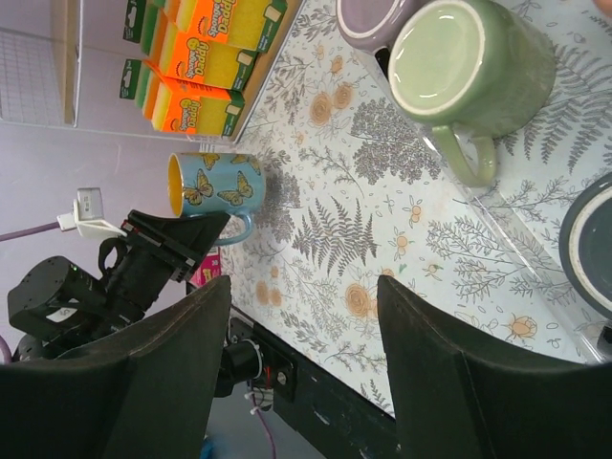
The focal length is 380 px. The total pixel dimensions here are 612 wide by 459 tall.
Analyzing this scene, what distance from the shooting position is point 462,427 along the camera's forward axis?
0.221 feet

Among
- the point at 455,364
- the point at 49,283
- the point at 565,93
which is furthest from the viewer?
the point at 49,283

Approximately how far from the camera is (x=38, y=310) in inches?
13.26

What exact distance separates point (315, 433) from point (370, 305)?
23.6 centimetres

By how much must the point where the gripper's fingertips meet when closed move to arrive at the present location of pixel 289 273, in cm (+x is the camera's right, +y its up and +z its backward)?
(-2.4, -3.9, -40.0)

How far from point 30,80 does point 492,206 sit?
619mm

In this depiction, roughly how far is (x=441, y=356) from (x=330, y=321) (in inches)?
16.43

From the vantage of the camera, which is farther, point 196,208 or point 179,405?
point 196,208

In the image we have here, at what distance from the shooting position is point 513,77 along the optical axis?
0.772ft

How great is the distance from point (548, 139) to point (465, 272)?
12.5 centimetres

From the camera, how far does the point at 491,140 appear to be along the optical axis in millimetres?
289

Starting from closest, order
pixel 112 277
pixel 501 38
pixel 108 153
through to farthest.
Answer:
pixel 501 38
pixel 112 277
pixel 108 153

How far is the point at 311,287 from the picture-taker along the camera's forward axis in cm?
51.1

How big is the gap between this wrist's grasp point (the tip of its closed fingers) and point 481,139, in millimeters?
215

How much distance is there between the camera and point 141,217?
429 millimetres

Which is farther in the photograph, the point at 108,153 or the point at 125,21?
the point at 108,153

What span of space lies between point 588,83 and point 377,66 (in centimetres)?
19.6

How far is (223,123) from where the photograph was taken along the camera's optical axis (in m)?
0.595

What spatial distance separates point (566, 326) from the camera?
274mm

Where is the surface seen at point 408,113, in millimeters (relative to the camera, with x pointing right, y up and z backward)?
(72, 85, -264)

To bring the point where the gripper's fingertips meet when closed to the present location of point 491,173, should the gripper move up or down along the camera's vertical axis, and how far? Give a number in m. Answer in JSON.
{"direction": "up", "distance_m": 0.066}

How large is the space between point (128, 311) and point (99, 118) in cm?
45.6

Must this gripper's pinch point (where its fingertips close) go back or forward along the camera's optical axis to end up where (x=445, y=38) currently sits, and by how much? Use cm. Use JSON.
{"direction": "forward", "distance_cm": 8.7}

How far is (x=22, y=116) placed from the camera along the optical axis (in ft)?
1.634

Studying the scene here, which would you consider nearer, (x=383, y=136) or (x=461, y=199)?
(x=461, y=199)

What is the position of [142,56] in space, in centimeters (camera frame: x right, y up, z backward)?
(-23.4, 25.1, -52.9)

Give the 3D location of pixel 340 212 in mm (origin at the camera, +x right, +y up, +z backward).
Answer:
(42, 25, -453)
